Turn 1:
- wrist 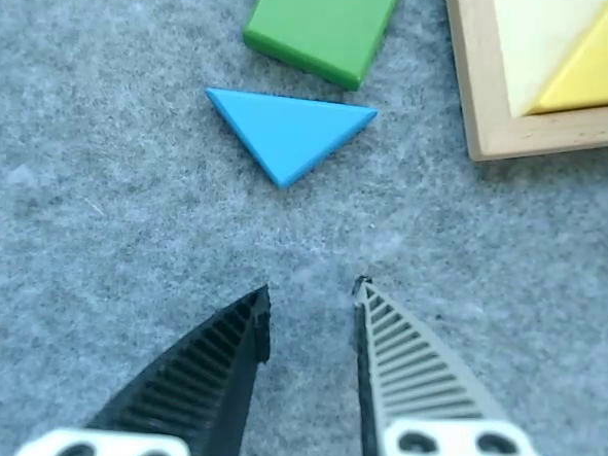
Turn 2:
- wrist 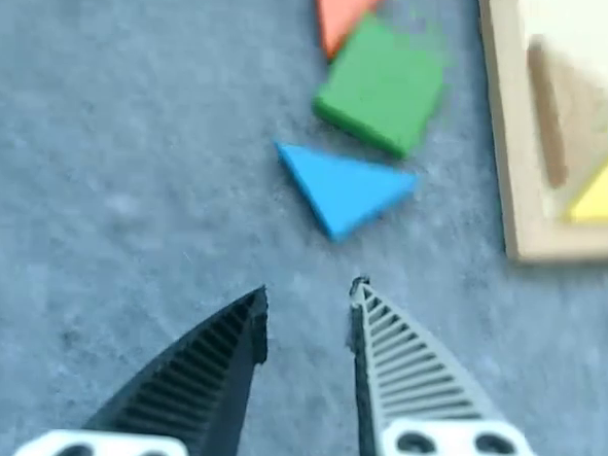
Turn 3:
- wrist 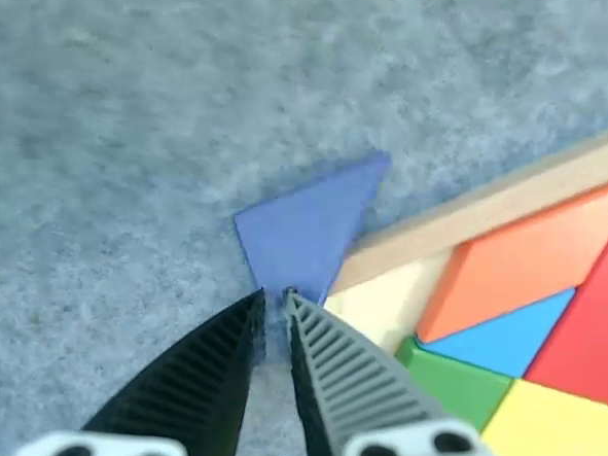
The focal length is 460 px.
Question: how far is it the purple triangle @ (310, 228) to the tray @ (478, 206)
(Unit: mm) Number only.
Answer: 46

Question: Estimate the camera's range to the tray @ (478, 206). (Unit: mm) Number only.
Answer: 127

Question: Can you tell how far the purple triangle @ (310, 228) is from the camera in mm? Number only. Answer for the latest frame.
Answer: 129

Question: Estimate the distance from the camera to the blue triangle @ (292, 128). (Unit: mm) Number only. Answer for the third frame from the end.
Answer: 122

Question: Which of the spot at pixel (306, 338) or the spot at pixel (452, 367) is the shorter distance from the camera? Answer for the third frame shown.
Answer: spot at pixel (306, 338)

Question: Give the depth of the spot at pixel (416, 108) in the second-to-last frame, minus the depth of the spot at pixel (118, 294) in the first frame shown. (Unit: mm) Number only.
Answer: 22

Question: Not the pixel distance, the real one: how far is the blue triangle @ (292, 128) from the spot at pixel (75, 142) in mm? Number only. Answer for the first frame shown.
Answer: 61

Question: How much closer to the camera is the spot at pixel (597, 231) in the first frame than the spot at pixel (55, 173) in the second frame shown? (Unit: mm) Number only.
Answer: 22

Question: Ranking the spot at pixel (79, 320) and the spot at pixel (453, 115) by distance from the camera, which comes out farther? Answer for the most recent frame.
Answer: spot at pixel (79, 320)

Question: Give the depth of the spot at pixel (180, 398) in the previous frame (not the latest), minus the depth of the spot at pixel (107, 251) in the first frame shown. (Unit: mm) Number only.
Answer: -39

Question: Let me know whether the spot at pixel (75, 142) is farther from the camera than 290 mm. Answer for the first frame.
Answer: Nope.

